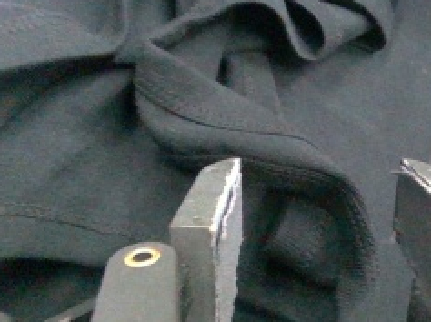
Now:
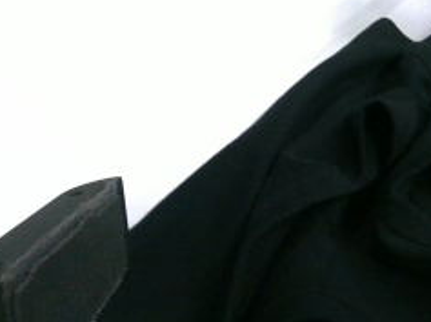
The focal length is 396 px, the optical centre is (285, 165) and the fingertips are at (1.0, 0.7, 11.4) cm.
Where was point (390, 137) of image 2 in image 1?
out of view
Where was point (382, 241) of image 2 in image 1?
[146, 123]
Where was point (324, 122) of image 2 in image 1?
out of view
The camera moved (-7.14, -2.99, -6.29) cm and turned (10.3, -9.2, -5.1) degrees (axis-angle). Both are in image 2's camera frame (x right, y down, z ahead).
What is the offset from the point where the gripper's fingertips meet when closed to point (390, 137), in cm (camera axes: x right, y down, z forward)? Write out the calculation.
In image 1: out of view, so can't triangulate
Depth by eye ≈ 22.4 cm
Right of the camera = (x − centre x) × depth ÷ focal length = (390 − 285) × 22.4 ÷ 396 = 5.9 cm
Down from the camera = (y − centre y) × depth ÷ focal length = (137 − 165) × 22.4 ÷ 396 = -1.6 cm
Offset = (right, down, depth) − fingertips = (5.9, -1.6, 22.4) − (1.0, 0.7, 11.4) = (4.9, -2.3, 11.0) cm
Between the fingers? no
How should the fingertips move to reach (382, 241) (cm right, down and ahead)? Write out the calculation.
In image 1: (146, 123)
Lens distortion: small
With the camera's turn undone = (146, 123) rotated by (-10.3, 9.2, 5.1) degrees = (216, 186)
Parallax in x = 216 − 382 = -166 px
Pixels from centre = 216 − 285 = -69 px
Depth = (focal length × move right − pixels from centre × move ahead) ÷ parallax = (396 × (-7.14) − (-69) × (-6.29)) ÷ (-166) = (-2827.44 − 434.01) ÷ (-166) = -3261.45 ÷ (-166) = 19.6 cm
Right of the camera = (x − centre x) × depth ÷ focal length = (382 − 285) × 19.6 ÷ 396 = 4.8 cm
Down from the camera = (y − centre y) × depth ÷ focal length = (241 − 165) × 19.6 ÷ 396 = 3.8 cm
Offset = (right, down, depth) − fingertips = (4.8, 3.8, 19.6) − (1.0, 0.7, 11.4) = (3.8, 3.1, 8.2) cm
Between the fingers? no
